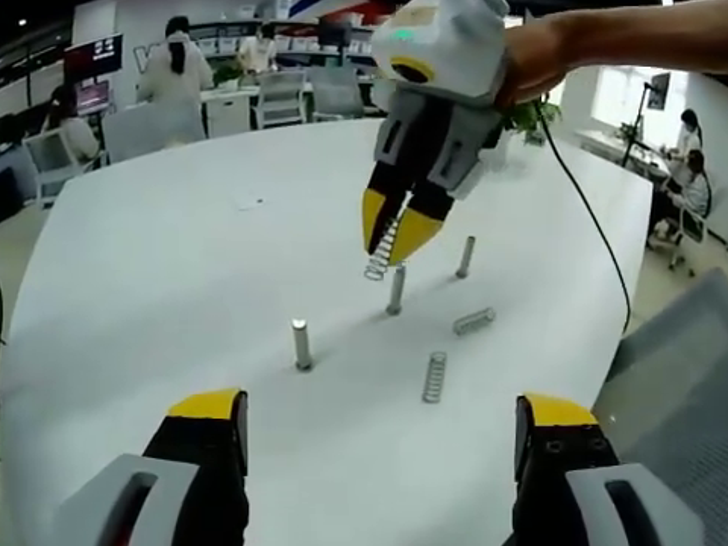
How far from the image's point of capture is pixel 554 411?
0.286ft

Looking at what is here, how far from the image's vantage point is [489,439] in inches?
8.95

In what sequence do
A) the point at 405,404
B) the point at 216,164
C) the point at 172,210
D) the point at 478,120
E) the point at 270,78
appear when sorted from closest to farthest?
the point at 478,120 → the point at 405,404 → the point at 172,210 → the point at 216,164 → the point at 270,78

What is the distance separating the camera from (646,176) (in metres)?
1.99

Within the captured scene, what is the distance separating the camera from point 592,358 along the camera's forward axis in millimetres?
291

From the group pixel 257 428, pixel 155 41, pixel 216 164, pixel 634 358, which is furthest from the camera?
pixel 155 41

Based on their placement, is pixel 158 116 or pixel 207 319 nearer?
pixel 207 319

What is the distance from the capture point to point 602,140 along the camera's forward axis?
248.8 centimetres

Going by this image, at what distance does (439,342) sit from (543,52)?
281 mm

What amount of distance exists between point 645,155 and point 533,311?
323.7 cm

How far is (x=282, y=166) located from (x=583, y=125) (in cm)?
541.8

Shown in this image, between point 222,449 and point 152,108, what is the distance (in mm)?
1396

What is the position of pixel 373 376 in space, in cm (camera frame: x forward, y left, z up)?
(28.0, -0.8, -9.4)

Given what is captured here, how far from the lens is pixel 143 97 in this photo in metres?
1.71

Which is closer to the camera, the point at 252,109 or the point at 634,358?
the point at 634,358

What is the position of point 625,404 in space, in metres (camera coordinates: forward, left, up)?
(0.255, -0.296, -0.161)

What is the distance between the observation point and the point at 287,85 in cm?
261.3

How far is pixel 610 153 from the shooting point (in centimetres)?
242.7

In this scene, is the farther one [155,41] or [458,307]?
[155,41]

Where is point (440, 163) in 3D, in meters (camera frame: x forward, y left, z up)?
(0.196, -0.049, 0.071)

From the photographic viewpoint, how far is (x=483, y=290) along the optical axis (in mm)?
387

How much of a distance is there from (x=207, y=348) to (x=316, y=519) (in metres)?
0.19

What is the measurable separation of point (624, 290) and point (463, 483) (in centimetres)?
42.1
